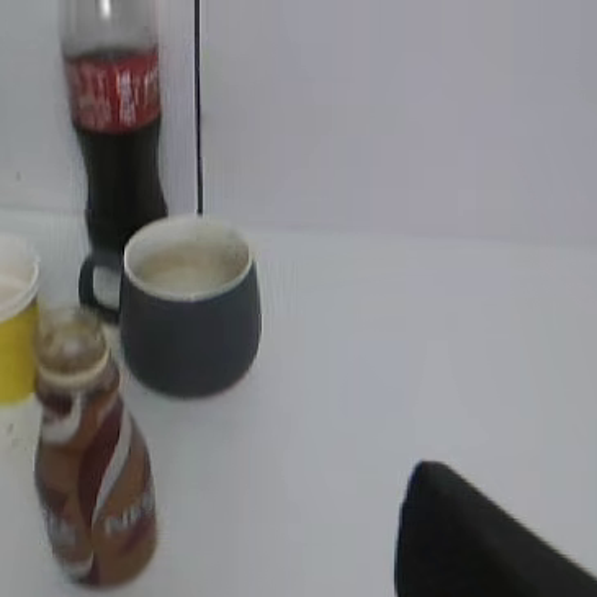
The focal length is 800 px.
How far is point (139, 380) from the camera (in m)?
0.501
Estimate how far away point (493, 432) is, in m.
0.471
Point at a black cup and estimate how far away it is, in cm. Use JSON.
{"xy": [190, 301], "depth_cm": 43.9}
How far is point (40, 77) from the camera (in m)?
0.553
